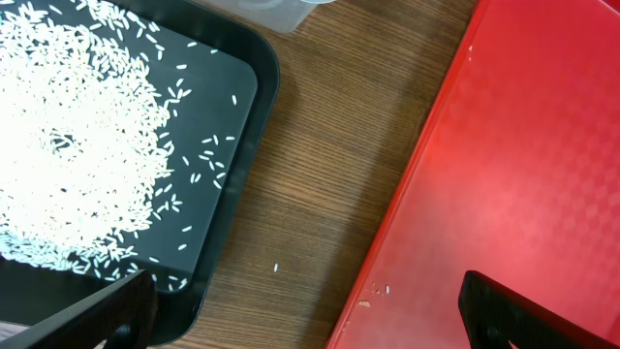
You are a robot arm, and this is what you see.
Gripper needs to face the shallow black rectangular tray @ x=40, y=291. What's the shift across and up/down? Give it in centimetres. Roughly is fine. Left by 16cm, down by 7cm
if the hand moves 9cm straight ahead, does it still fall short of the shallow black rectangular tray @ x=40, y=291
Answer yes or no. No
